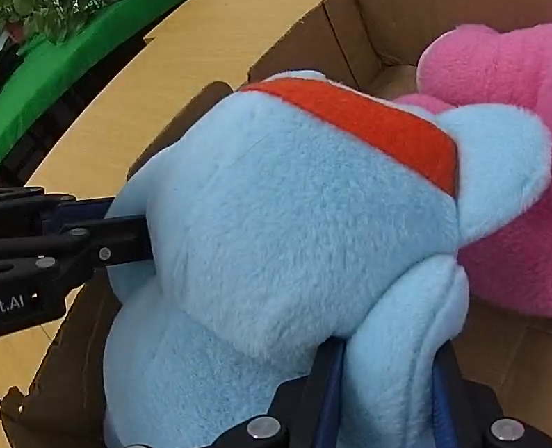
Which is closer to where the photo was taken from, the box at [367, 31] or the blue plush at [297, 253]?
blue plush
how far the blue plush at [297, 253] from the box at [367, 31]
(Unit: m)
0.234
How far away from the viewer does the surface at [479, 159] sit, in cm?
11.6
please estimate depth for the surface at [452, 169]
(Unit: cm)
11.6
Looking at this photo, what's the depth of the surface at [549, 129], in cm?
11.9
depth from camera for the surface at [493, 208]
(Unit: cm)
11.1
